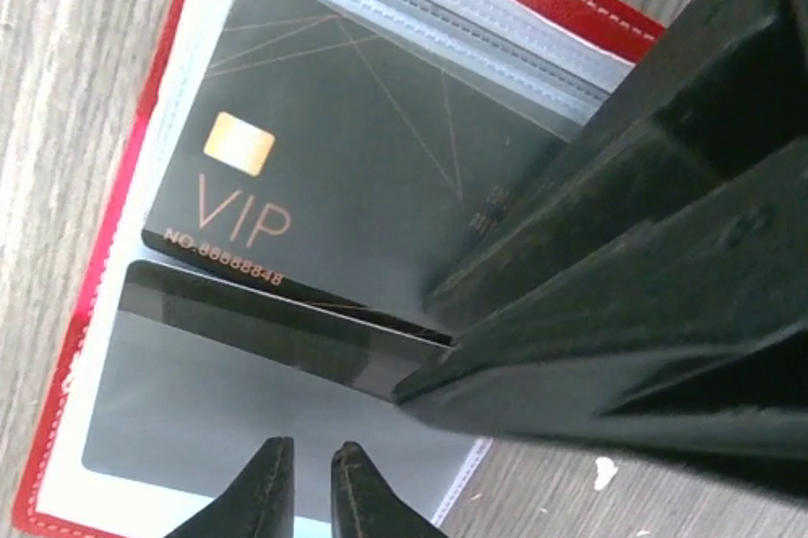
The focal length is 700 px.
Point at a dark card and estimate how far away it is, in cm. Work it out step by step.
Pixel: (352, 162)
Opposite edges: (288, 293), (409, 51)
Span in the image = sqrt((409 - 288)^2 + (293 - 51)^2) = 271 px
Actual span: about 5.0 cm
Depth = focal length * actual span / span in the image = 700 * 5.0 / 271 = 12.9 cm
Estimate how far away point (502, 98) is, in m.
0.130
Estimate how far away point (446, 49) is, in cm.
12.6
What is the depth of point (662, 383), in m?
0.102
